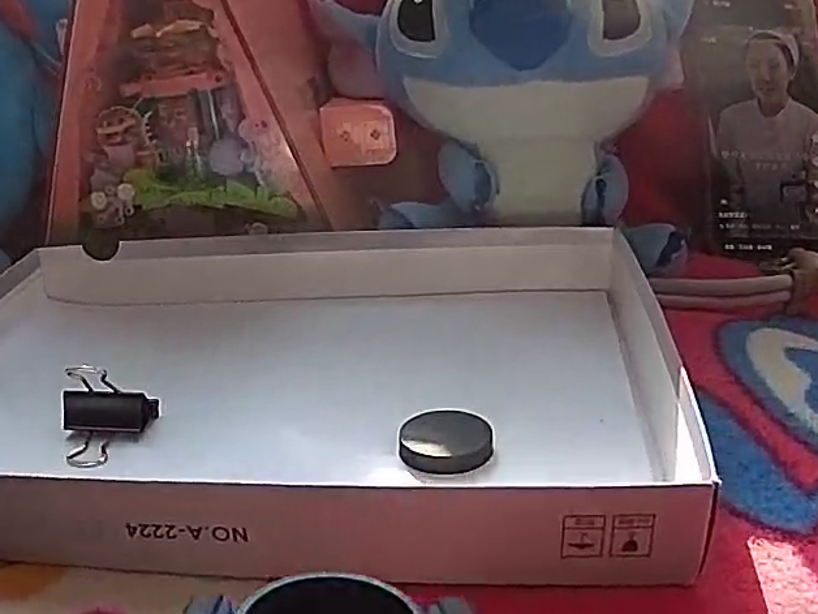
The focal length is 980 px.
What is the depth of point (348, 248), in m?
0.472
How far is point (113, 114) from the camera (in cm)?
51.6
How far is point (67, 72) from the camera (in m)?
0.491
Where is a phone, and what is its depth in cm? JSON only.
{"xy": [770, 115], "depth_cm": 49.4}
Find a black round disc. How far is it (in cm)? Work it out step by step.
Location: (447, 443)
Endpoints: (397, 443), (493, 443)
Size in the image = 493 − 397 = 96 px
Physical size ≈ 3.3 cm
Depth = focal length × physical size / size in the image = 980 × 3.3 / 96 = 33.7 cm
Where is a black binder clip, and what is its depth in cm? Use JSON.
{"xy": [108, 415], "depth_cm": 36.5}
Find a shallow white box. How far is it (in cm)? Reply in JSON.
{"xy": [679, 389], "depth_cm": 31.2}
